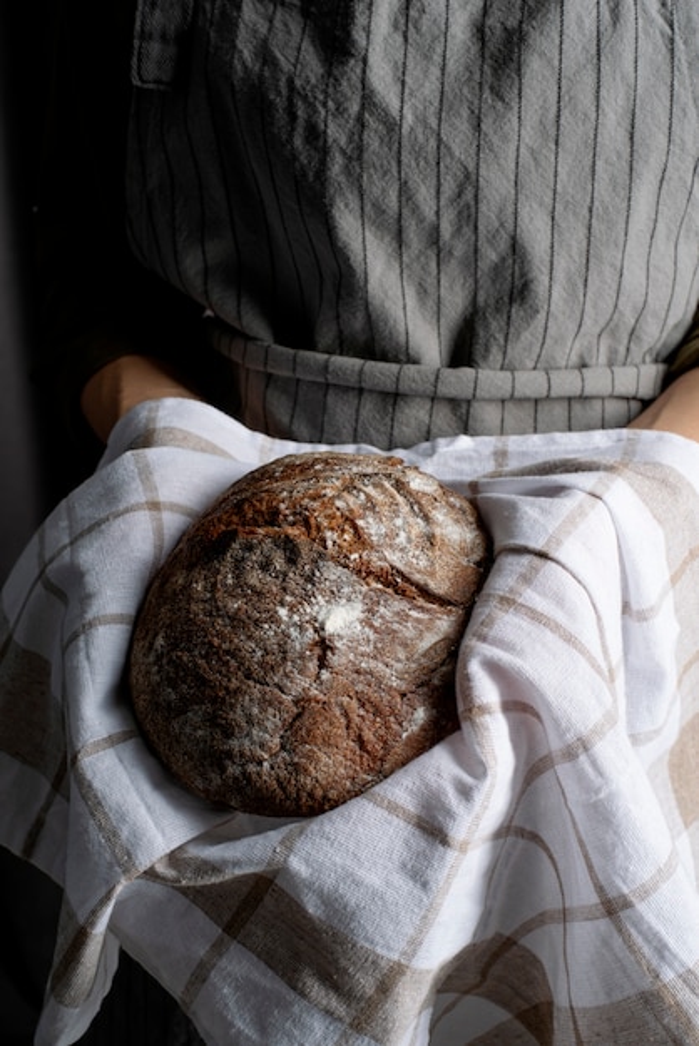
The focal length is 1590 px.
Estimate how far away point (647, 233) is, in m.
1.040
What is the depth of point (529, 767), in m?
0.877
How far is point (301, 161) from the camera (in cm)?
102.6
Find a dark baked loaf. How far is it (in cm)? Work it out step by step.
Pixel: (308, 634)
Opposite edges: (184, 784), (428, 477)
Span in the image = sqrt((428 - 184)^2 + (784 - 477)^2) = 392 px
True span ≈ 22.0 cm
Distance from the camera = focal length * true span / span in the image = 1590 * 22.0 / 392 = 89.2 cm
